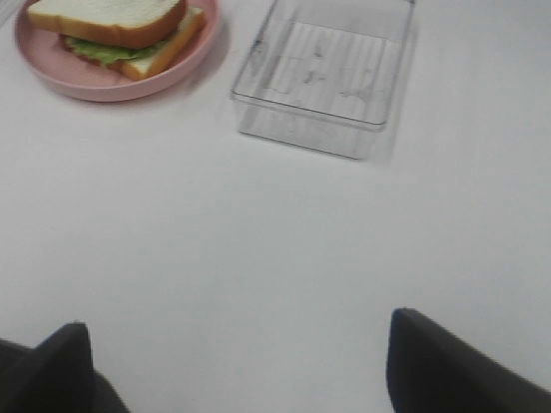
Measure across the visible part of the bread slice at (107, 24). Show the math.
Actual size ≈ 13.7 cm
Opposite edges: (33, 24), (177, 24)
Apparent size = 177 − 33 = 144 px
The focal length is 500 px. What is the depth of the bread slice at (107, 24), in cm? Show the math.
Distance = focal length × actual size ÷ apparent size = 500 × 13.7 ÷ 144 = 47.6 cm
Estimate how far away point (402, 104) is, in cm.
47.7
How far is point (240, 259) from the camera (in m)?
0.39
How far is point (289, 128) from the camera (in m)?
0.43
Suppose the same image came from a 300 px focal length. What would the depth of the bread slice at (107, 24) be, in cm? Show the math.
Distance = focal length × actual size ÷ apparent size = 300 × 13.7 ÷ 144 = 28.5 cm
